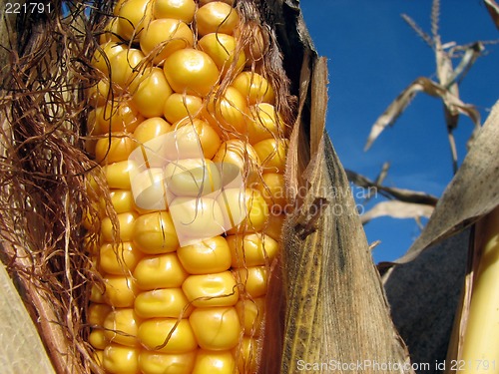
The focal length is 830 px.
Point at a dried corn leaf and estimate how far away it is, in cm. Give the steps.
Pixel: (407, 99)
Opposite edges: (372, 126), (457, 97)
Apparent size = √((457 − 372)² + (126 − 97)²) = 90 px
Actual size ≈ 18.9 cm
Depth = focal length × actual size / apparent size = 830 × 18.9 / 90 = 174.3 cm
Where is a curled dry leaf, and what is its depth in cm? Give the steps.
Pixel: (397, 210)
Opposite edges: (360, 215), (433, 208)
Apparent size = √((433 − 360)² + (215 − 208)²) = 73 px
Actual size ≈ 13.4 cm
Depth = focal length × actual size / apparent size = 830 × 13.4 / 73 = 152.4 cm
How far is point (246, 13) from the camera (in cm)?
92.1
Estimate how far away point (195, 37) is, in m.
0.91
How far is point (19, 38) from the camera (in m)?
0.96
